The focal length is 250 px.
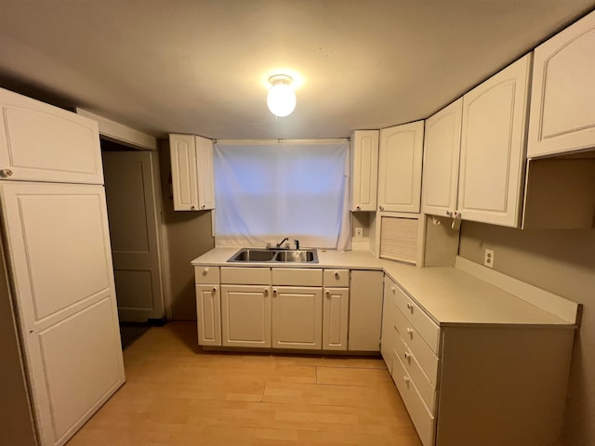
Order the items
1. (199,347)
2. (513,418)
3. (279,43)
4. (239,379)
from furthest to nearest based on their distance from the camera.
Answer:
(199,347), (239,379), (513,418), (279,43)

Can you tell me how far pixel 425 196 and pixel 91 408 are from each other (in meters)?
2.91

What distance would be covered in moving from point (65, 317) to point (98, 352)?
0.42 m

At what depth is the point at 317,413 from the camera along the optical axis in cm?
172

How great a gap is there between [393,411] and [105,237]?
2414 millimetres

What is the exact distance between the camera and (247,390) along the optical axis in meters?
1.92

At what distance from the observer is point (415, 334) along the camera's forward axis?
5.13ft

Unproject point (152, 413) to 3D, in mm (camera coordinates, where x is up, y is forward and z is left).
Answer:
(-1328, 1721, 1010)

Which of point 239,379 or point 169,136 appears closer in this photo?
point 239,379

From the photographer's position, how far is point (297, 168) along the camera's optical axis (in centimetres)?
273

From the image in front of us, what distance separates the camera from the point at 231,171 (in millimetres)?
2773

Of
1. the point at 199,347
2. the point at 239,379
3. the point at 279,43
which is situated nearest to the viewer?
the point at 279,43

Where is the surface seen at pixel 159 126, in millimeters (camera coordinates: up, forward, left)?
(893, 2287, 1282)

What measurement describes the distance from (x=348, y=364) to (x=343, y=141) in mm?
2209

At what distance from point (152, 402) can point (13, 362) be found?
880mm

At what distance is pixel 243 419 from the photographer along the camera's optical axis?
65.8 inches

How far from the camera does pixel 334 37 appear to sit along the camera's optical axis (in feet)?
3.31

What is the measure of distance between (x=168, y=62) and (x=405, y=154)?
1880 mm

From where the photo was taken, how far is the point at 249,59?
117 centimetres

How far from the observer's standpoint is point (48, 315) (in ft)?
4.58

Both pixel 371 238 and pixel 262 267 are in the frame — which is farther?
pixel 371 238

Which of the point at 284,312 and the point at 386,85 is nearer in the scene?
the point at 386,85

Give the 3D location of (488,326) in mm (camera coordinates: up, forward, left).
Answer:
(-523, 1242, -963)
